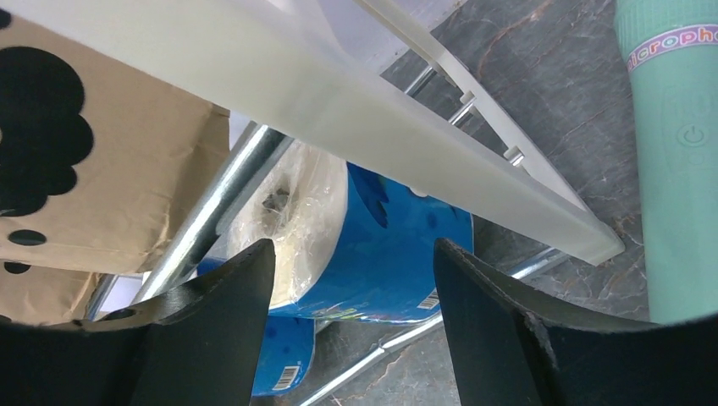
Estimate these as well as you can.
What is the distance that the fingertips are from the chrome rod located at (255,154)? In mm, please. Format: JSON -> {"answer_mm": 78}
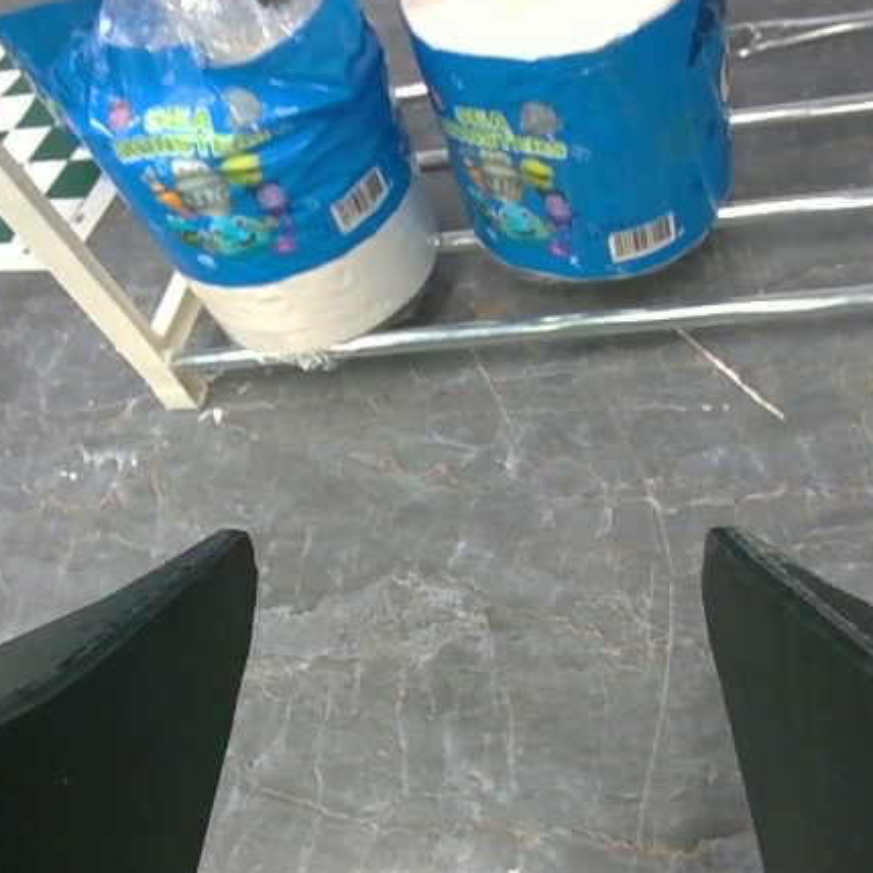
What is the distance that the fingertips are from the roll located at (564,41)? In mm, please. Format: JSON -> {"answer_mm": 178}
